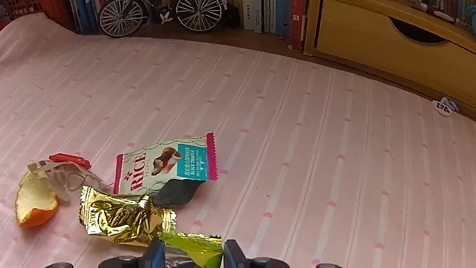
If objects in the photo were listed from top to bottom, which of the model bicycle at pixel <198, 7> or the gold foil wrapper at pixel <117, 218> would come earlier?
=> The model bicycle
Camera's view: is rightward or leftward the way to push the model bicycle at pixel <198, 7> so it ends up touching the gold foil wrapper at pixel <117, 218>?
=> Leftward
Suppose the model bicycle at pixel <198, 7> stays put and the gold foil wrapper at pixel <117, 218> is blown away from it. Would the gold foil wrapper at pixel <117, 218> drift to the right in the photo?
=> No
